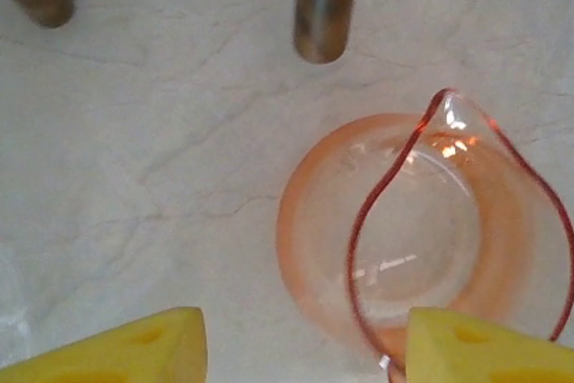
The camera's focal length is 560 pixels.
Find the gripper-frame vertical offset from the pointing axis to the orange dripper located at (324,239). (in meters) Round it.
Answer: down 0.08
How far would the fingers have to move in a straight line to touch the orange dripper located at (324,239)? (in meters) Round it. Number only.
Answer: 0.16
